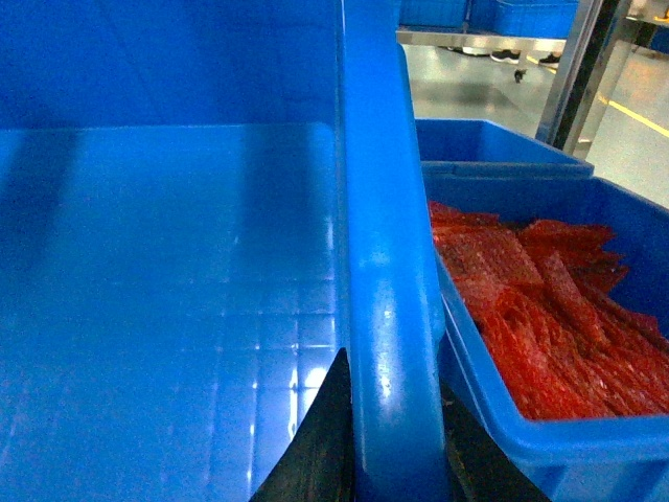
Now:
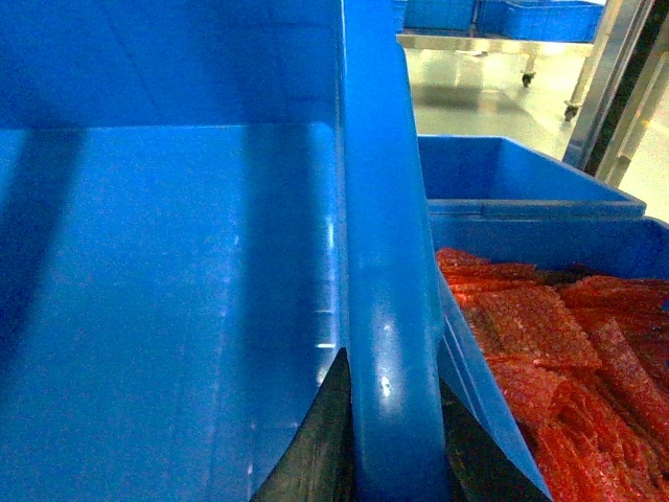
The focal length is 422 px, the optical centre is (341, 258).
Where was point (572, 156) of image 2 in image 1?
[542, 134]
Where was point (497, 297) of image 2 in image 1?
[463, 237]
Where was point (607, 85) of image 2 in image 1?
[570, 69]
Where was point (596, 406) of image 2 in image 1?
[533, 307]
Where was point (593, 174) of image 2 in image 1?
[560, 148]
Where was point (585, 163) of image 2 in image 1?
[554, 139]
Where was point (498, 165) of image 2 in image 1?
[479, 142]
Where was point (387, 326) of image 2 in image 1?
moved
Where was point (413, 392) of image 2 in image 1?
on the gripper
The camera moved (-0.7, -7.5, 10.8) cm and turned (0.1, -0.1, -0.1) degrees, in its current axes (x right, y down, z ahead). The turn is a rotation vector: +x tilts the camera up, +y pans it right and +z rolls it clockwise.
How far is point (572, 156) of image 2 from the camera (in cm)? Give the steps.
Match in image 1: (542, 134)
Lens distortion: small
Without the rotation = (542, 134) rotated by (-0.1, 0.1, 0.1) degrees = (543, 135)
Shift in x = 543 - 572 = -29 px
Pixels from centre = 543 - 341 = 202 px
Depth = (focal length * move right - pixels from centre * move ahead) / shift = (422 * (-0.7) - 202 * 10.8) / (-29) = (-295.4 - 2181.6) / (-29) = -2477 / (-29) = 85.4 cm
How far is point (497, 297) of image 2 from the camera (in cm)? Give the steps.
Match in image 1: (463, 237)
Lens distortion: small
Without the rotation = (463, 237) rotated by (-0.1, 0.1, 0.1) degrees = (464, 238)
Shift in y = 238 - 297 = -59 px
Pixels from centre = 238 - 258 = -20 px
Depth = (focal length * move down - pixels from centre * move ahead) / shift = (422 * (-7.5) - (-20) * 10.8) / (-59) = (-3165 - (-216)) / (-59) = -2949 / (-59) = 50.0 cm
